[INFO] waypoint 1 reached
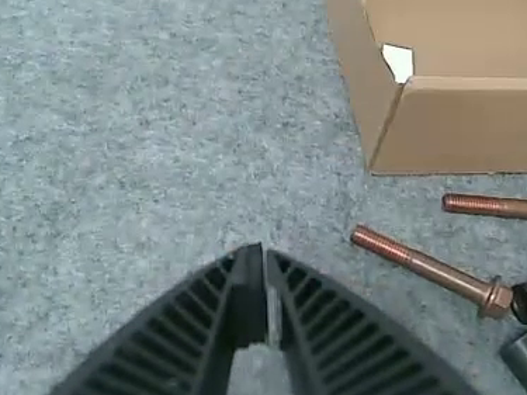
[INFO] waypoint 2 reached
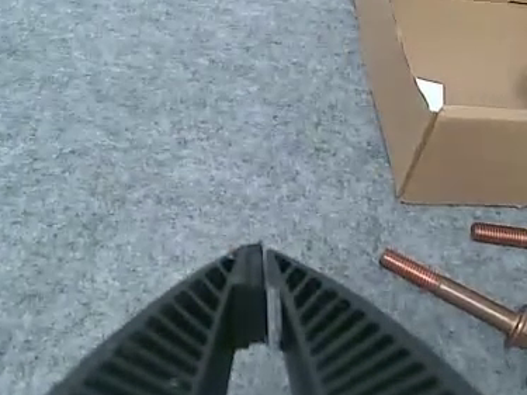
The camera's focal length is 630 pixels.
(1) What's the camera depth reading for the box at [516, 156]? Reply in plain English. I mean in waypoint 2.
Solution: Maybe 294 mm.
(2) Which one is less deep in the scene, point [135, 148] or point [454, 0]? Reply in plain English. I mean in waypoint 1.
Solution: Point [135, 148], by the look of it.
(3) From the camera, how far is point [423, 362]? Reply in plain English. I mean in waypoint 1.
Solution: It's roughly 95 mm from the lens.
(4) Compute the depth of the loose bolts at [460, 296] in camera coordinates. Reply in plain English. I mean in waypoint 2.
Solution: 283 mm or so.
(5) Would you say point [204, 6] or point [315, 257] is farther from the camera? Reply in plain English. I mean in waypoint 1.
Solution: That would be point [204, 6].
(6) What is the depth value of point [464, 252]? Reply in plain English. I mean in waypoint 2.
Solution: Somewhere near 310 mm.
